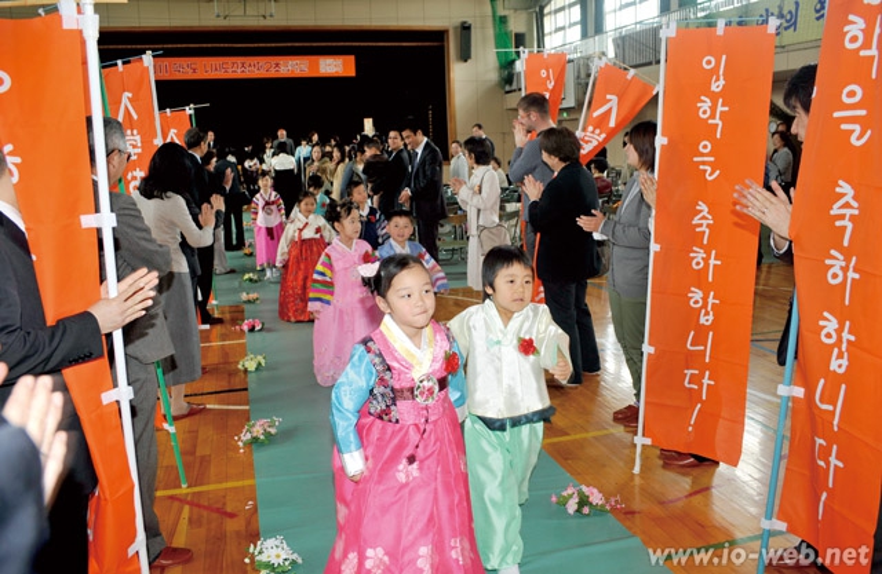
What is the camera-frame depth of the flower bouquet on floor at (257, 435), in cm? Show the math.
Opposite edges: (234, 438), (280, 422)
Actual size across the view: about 25.6 cm
Apparent size = sqrt((280 - 234)^2 + (438 - 422)^2) = 49 px
Focal length: about 750 px
Distance = focal length * actual size / apparent size = 750 * 25.6 / 49 = 391.8 cm
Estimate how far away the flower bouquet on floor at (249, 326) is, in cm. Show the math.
Opposite edges: (235, 326), (264, 325)
Actual size across the view: about 24.6 cm
Apparent size = sqrt((264 - 235)^2 + (326 - 325)^2) = 29 px
Distance = focal length * actual size / apparent size = 750 * 24.6 / 29 = 636.2 cm
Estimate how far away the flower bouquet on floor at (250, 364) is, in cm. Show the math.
Opposite edges: (238, 363), (265, 363)
Actual size across the view: about 19.1 cm
Apparent size = 265 - 238 = 27 px
Distance = focal length * actual size / apparent size = 750 * 19.1 / 27 = 530.6 cm
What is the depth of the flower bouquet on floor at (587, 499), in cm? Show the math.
Opposite edges: (551, 499), (619, 499)
Actual size across the view: about 28.4 cm
Apparent size = 619 - 551 = 68 px
Distance = focal length * actual size / apparent size = 750 * 28.4 / 68 = 313.2 cm
